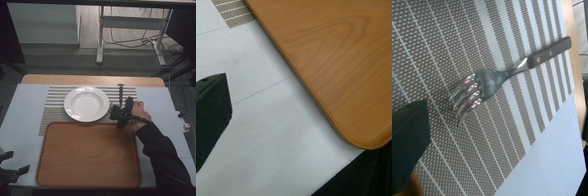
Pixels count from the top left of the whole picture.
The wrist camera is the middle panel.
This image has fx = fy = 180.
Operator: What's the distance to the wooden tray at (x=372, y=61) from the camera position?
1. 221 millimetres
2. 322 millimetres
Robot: 1. 221 millimetres
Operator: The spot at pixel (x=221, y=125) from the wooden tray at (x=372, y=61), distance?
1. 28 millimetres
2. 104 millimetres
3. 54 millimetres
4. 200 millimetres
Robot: 4. 200 millimetres
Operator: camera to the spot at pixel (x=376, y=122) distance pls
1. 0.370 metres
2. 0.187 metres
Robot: 2. 0.187 metres
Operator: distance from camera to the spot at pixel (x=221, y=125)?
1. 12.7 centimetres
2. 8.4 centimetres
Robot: 2. 8.4 centimetres
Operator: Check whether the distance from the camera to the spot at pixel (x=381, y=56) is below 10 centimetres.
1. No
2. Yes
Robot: 1. No
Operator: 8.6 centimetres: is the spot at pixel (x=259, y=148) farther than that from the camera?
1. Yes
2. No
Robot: 1. Yes
